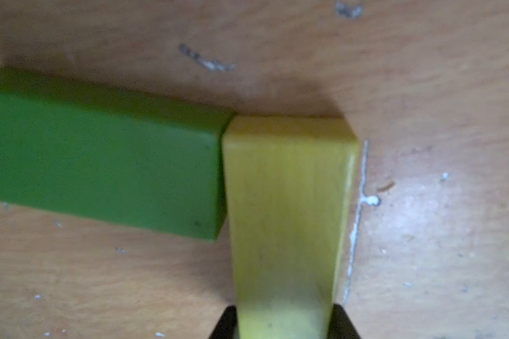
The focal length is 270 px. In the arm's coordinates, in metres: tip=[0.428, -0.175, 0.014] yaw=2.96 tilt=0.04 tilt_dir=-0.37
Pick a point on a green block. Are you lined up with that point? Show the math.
Green block: at (71, 146)
Where the gripper would land: (279, 318)
Offset right in the image ≈ -0.046 m
Offset up in the image ≈ 0.066 m
Image right, in the arm's axes = (cos(yaw), sin(yaw)) = (cos(2.96), sin(2.96)) = (-0.984, 0.181)
Image up, in the arm's axes = (-sin(yaw), cos(yaw)) = (-0.181, -0.984)
Move = offset right * image right + offset up * image up = -0.046 * (-0.984, 0.181) + 0.066 * (-0.181, -0.984) = (0.033, -0.073) m
Target = tip + move = (0.428, -0.175) + (0.033, -0.073) = (0.461, -0.248) m
Distance to move = sqrt(0.033^2 + (-0.073)^2) = 0.080 m
Lined up (within 0.02 m)? 0.080 >= 0.02, so no
